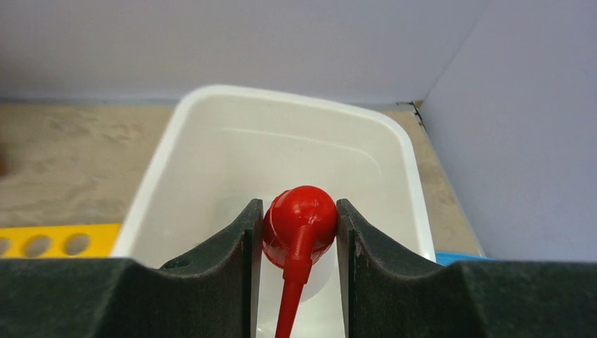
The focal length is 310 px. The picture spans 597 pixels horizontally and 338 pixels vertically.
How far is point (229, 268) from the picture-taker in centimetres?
7.3

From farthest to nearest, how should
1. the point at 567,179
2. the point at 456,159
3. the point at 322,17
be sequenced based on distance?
the point at 456,159, the point at 322,17, the point at 567,179

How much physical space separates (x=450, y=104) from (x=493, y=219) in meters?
0.224

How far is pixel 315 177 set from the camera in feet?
1.291

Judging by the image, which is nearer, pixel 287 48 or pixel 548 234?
pixel 548 234

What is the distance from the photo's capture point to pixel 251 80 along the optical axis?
1.744 feet

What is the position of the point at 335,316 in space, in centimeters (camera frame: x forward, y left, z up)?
(36.5, -3.8, -17.3)

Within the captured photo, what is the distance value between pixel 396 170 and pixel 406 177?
20 millimetres

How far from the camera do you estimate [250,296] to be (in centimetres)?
9.5

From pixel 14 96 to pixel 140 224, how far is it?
455 mm

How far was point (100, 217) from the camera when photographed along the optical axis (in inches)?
15.15

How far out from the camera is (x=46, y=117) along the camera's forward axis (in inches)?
17.82

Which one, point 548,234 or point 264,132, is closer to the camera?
point 264,132

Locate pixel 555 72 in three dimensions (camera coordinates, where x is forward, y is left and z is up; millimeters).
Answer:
(386, -324, 130)

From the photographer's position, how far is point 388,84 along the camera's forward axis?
59.6 centimetres

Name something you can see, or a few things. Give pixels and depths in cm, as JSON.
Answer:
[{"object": "white bin", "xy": [296, 98], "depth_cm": 31.1}, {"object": "white squeeze bottle", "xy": [300, 217], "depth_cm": 12.2}]

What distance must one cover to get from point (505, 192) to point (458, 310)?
0.514 m

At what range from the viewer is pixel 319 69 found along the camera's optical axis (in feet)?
1.759
